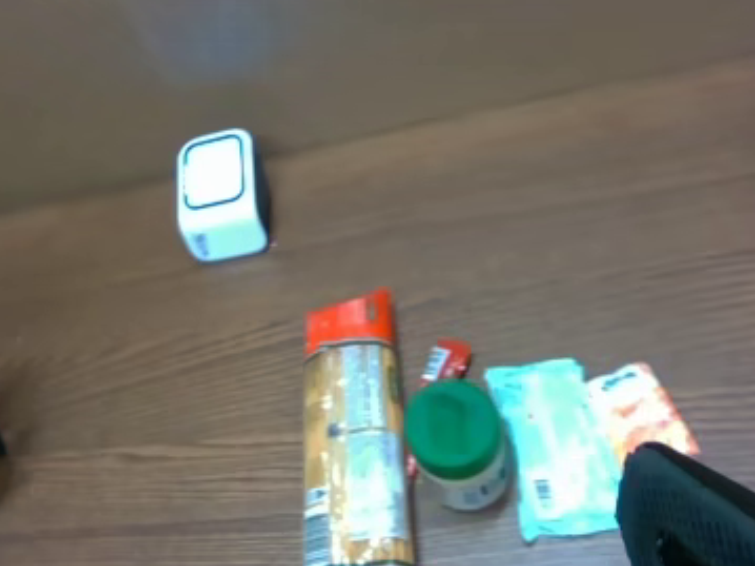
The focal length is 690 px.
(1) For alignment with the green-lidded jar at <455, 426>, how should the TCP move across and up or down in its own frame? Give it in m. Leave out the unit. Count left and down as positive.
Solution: (-0.106, 0.248)
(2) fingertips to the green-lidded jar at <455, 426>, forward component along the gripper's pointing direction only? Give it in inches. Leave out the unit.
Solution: 11.7
